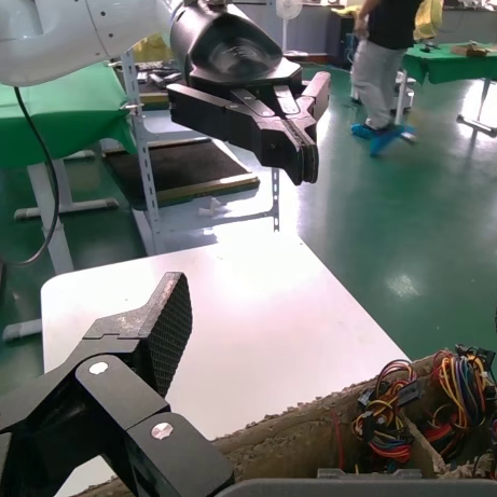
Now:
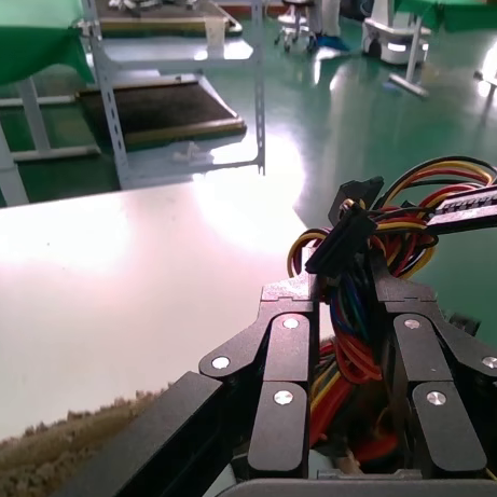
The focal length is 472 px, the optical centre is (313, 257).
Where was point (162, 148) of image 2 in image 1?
[186, 203]
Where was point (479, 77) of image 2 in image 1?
[461, 120]
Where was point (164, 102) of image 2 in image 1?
[183, 160]
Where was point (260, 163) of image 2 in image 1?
[275, 215]
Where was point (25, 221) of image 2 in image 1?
[101, 281]
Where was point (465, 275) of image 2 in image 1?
[462, 307]
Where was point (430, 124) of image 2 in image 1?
[420, 166]
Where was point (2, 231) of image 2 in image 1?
[85, 289]
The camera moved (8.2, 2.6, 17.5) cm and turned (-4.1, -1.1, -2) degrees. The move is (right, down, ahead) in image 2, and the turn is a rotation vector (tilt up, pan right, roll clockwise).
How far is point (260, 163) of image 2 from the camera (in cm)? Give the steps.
In image 1: (275, 215)
Lens distortion: small
Corrected for the turn = (275, 215) rotated by (4.1, 1.1, 2) degrees = (286, 180)
Parallax in x = 286 - 260 = 26 px
Pixels from centre = 286 - 313 = -27 px
Depth = (focal length · move right - pixels from centre · move ahead) / parallax = (472 · 8.2 - (-27) · 17.5) / 26 = (3870.4 - (-472.5)) / 26 = 4342.9 / 26 = 167.0 cm
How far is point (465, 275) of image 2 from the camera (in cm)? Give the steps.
In image 1: (462, 307)
Lens distortion: small
Corrected for the turn = (462, 307) rotated by (4.1, 1.1, 2) degrees = (470, 279)
Parallax in x = 470 - 465 = 5 px, too small to triangulate
Depth ≈ 191.0 cm
